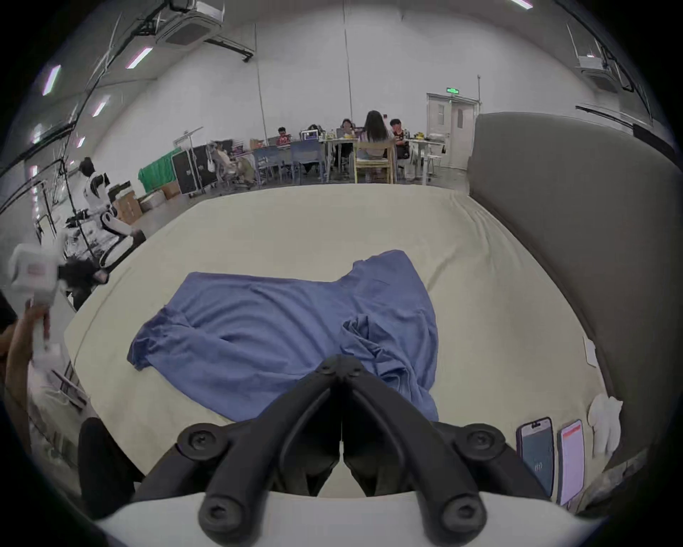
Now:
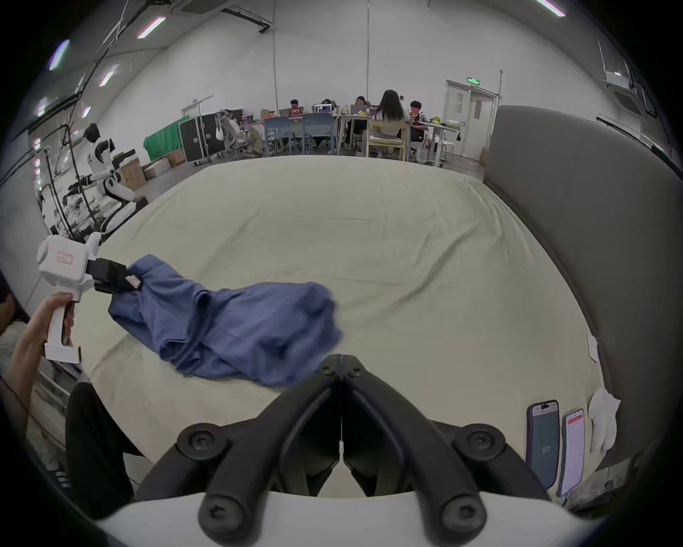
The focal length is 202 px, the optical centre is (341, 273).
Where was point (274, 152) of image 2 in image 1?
[266, 181]
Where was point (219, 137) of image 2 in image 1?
[210, 169]
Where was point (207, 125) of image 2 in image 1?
[199, 157]
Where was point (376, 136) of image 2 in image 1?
[362, 159]
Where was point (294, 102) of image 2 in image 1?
[281, 129]
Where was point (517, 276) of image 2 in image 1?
[507, 290]
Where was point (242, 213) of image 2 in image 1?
[233, 253]
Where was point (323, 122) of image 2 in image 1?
[310, 148]
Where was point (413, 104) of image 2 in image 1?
[393, 122]
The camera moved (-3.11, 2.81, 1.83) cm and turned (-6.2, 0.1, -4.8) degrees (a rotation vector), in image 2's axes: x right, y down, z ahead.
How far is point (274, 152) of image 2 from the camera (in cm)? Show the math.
In image 1: (266, 181)
Lens distortion: too large to triangulate
Depth ≈ 363.9 cm
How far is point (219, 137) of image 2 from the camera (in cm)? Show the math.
In image 1: (210, 169)
Lens distortion: too large to triangulate
Depth ≈ 280.1 cm
